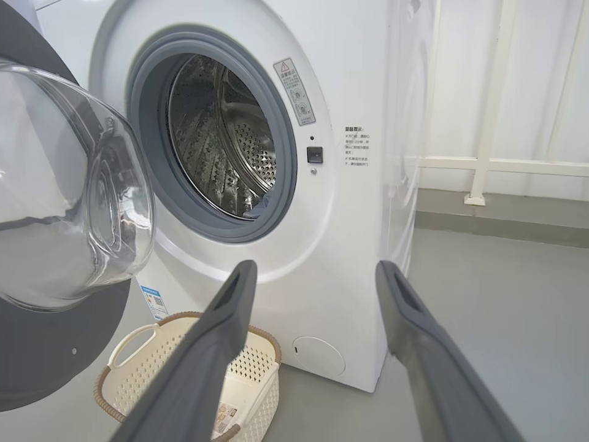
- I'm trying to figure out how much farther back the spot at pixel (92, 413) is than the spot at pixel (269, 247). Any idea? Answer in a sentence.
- It's 8.0 cm deeper.
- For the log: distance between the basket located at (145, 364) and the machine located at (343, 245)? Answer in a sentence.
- That's roughly 43.8 cm.
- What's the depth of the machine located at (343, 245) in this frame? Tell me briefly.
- Somewhere near 40.3 cm.
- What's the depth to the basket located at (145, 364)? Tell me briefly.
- Estimated at 55.5 cm.
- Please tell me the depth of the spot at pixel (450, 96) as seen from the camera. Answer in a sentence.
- The camera is 94.3 cm from the spot at pixel (450, 96).
